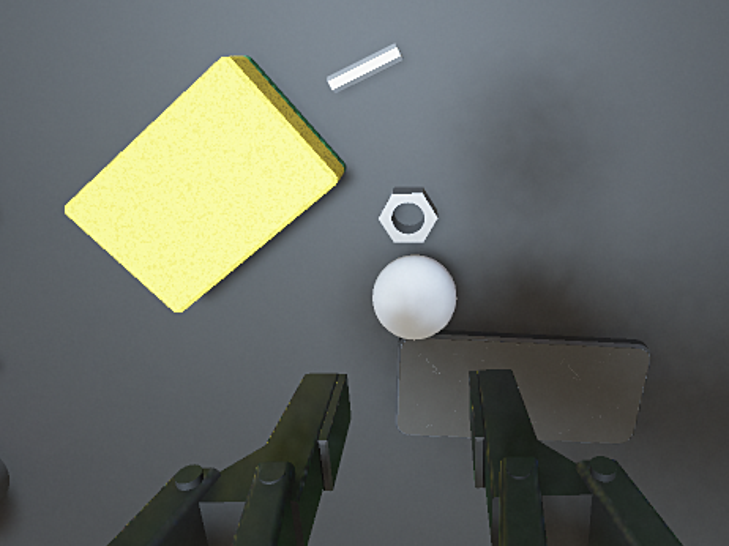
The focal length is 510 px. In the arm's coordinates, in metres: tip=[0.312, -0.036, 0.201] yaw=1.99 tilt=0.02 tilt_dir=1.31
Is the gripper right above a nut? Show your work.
Nut: pixel (403, 229)
Going straight down, the gripper lands at: (421, 211)
Offset right in the picture ≈ -0.010 m
Offset up in the picture ≈ -0.007 m
Picture right, in the arm's axes = (cos(yaw), sin(yaw)) = (cos(1.99), sin(1.99)) = (-0.407, 0.913)
Picture up, in the arm's axes = (-sin(yaw), cos(yaw)) = (-0.913, -0.407)
Move = offset right × picture right + offset up × picture up = -0.010 × (-0.407, 0.913) + (-0.007) × (-0.913, -0.407) = (0.010, -0.006) m
Target = tip + move = (0.312, -0.036) + (0.010, -0.006) = (0.322, -0.042) m
Distance to move = √(0.010² + (-0.006)²) = 0.012 m
Lined up (within 0.02 m)? 0.012 < 0.02, so yes
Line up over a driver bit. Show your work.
Driver bit: pixel (365, 68)
Going straight down, the gripper lands at: (421, 211)
Offset right in the picture ≈ -0.023 m
Offset up in the picture ≈ 0.074 m
Picture right, in the arm's axes = (cos(yaw), sin(yaw)) = (cos(1.99), sin(1.99)) = (-0.407, 0.913)
Picture up, in the arm's axes = (-sin(yaw), cos(yaw)) = (-0.913, -0.407)
Move = offset right × picture right + offset up × picture up = -0.023 × (-0.407, 0.913) + 0.074 × (-0.913, -0.407) = (-0.058, -0.051) m
Target = tip + move = (0.312, -0.036) + (-0.058, -0.051) = (0.254, -0.087) m
Distance to move = √((-0.058)² + (-0.051)²) = 0.077 m
Lined up to begin with (within 0.02 m)? 0.077 ≥ 0.02, so no
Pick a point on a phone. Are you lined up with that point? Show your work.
Phone: pixel (548, 376)
Going straight down, the gripper lands at: (421, 211)
Offset right in the picture ≈ 0.069 m
Offset up in the picture ≈ -0.099 m
Picture right, in the arm's axes = (cos(yaw), sin(yaw)) = (cos(1.99), sin(1.99)) = (-0.407, 0.913)
Picture up, in the arm's axes = (-sin(yaw), cos(yaw)) = (-0.913, -0.407)
Move = offset right × picture right + offset up × picture up = 0.069 × (-0.407, 0.913) + (-0.099) × (-0.913, -0.407) = (0.062, 0.103) m
Target = tip + move = (0.312, -0.036) + (0.062, 0.103) = (0.374, 0.067) m
Distance to move = √(0.062² + 0.103²) = 0.120 m
Lined up (within 0.02 m)? 0.120 ≥ 0.02, so no
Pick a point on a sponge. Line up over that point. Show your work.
Sponge: pixel (207, 183)
Going straight down, the gripper lands at: (421, 211)
Offset right in the picture ≈ -0.097 m
Offset up in the picture ≈ 0.027 m
Picture right, in the arm's axes = (cos(yaw), sin(yaw)) = (cos(1.99), sin(1.99)) = (-0.407, 0.913)
Picture up, in the arm's axes = (-sin(yaw), cos(yaw)) = (-0.913, -0.407)
Move = offset right × picture right + offset up × picture up = -0.097 × (-0.407, 0.913) + 0.027 × (-0.913, -0.407) = (0.015, -0.100) m
Target = tip + move = (0.312, -0.036) + (0.015, -0.100) = (0.327, -0.136) m
Distance to move = √(0.015² + (-0.100)²) = 0.101 m
Lined up to begin with (within 0.02 m)? 0.101 ≥ 0.02, so no
